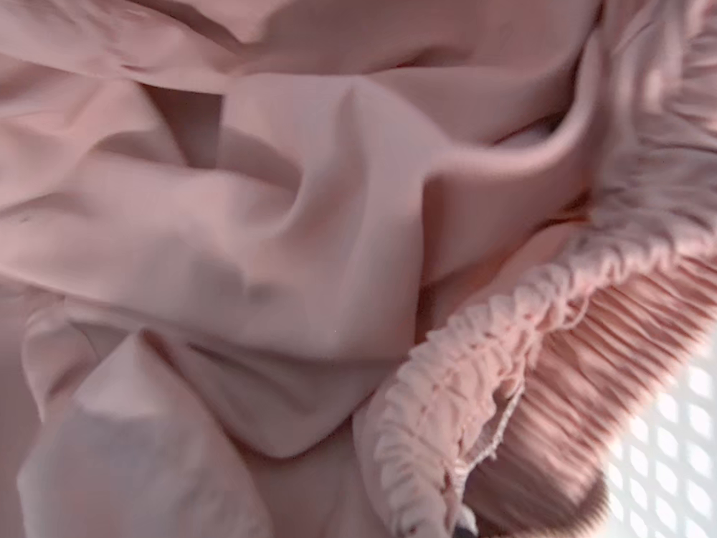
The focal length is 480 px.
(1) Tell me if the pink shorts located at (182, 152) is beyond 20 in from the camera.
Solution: No
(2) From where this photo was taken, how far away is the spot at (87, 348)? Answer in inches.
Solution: 7.6 in
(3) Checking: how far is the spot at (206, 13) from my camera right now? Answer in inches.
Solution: 6.6 in
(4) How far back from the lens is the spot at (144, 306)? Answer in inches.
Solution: 7.0 in
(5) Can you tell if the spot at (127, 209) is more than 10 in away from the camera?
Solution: No
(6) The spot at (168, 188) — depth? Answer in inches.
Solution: 6.8 in
